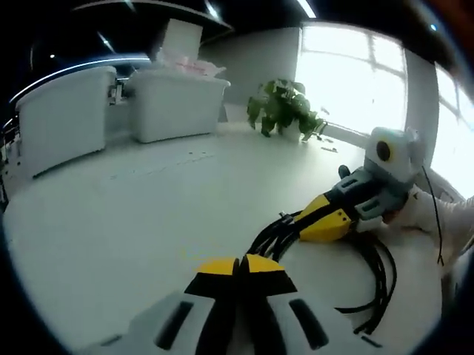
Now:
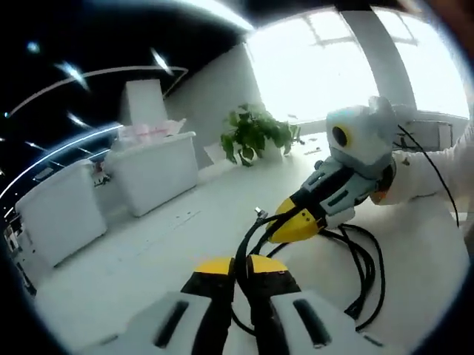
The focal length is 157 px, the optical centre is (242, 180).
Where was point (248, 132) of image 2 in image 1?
[278, 106]
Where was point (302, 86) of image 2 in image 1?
[337, 91]
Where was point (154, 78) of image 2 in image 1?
[199, 24]
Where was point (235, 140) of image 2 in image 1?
[263, 107]
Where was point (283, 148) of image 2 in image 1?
[303, 134]
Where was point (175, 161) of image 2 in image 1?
[201, 102]
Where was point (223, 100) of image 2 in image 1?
[257, 70]
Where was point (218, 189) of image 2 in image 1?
[235, 144]
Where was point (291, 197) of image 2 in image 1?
moved
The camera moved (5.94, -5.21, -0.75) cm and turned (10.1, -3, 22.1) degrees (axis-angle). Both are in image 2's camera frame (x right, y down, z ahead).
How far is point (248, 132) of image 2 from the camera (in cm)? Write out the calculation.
In image 1: (278, 106)
Lens distortion: too large to triangulate
Depth ≈ 73.7 cm
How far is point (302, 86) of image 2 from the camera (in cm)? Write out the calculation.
In image 1: (337, 91)
Lens distortion: too large to triangulate
Depth ≈ 181.0 cm
